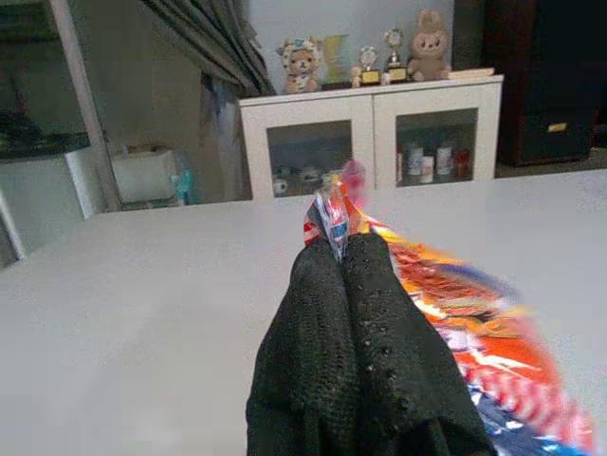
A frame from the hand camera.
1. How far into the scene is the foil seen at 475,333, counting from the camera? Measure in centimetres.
10.6 cm
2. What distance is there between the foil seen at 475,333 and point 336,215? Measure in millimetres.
51 mm
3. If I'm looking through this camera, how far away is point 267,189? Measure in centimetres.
103.6 cm
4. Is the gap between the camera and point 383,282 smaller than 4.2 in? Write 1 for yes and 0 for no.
1
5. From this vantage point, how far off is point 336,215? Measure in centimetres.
10.3 cm
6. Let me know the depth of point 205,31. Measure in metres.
1.131 m
